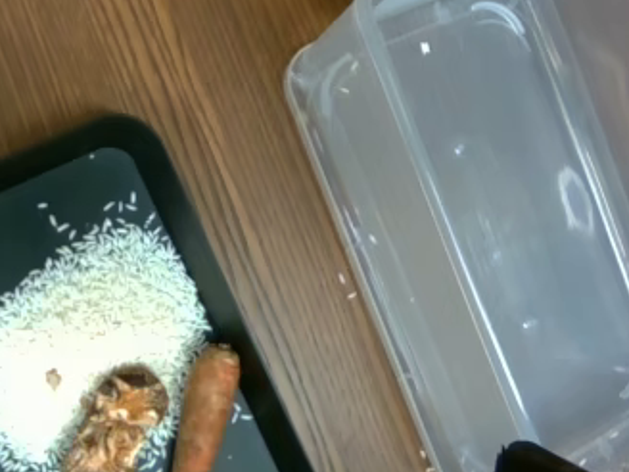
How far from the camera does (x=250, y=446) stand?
0.351m

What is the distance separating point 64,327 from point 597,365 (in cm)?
34.2

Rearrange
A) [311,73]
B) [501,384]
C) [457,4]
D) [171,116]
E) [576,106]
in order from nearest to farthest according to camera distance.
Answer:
1. [501,384]
2. [171,116]
3. [311,73]
4. [457,4]
5. [576,106]

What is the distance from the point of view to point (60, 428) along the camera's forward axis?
308 mm

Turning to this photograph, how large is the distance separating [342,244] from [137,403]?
15.0cm

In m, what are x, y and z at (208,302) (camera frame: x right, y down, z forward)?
(-0.060, 0.037, 0.342)

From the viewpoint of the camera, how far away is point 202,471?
0.321m

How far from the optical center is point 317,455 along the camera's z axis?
1.204 feet

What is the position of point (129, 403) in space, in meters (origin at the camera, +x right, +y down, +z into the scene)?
(-0.096, 0.087, 0.310)

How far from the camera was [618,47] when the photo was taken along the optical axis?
0.397 m

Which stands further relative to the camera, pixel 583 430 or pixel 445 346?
pixel 583 430

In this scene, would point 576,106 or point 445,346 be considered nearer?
point 445,346

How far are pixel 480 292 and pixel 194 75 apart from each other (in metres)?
0.219

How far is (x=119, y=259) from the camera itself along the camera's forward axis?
1.062 ft

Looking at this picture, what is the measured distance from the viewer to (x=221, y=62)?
353mm

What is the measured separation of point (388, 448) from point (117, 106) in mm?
255

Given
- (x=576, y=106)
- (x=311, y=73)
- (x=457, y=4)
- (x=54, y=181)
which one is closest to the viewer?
(x=54, y=181)

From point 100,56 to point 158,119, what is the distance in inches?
1.81

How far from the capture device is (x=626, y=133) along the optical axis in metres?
0.419

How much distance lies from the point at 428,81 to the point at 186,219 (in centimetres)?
17.2

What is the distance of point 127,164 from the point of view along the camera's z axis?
1.075 feet

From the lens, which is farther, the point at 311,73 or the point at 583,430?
the point at 583,430

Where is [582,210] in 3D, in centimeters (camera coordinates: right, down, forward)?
(17.0, -1.7, 44.2)
